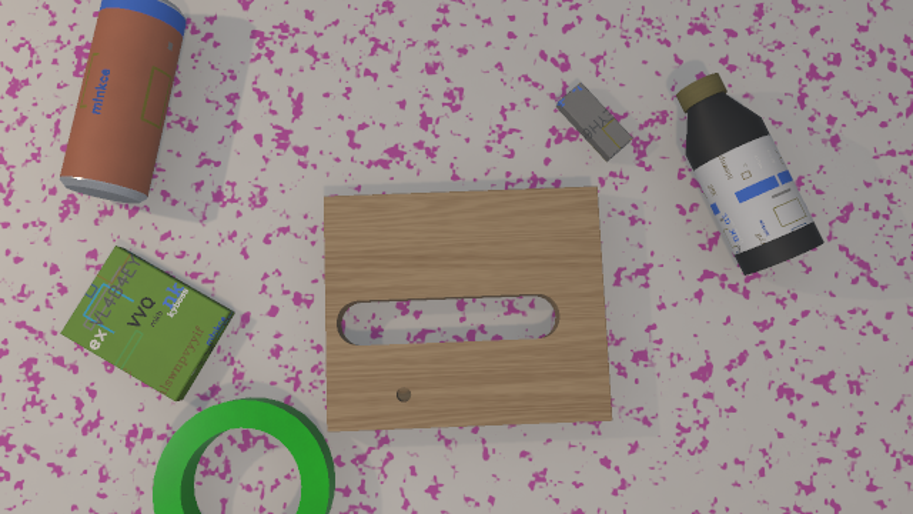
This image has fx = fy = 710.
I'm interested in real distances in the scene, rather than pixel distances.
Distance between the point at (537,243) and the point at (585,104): 104 mm
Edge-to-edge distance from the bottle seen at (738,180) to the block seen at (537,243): 64 mm
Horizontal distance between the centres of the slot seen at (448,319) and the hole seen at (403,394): 56 mm
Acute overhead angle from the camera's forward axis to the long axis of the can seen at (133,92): 8°
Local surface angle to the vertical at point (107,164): 65°
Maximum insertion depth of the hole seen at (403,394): 11 mm
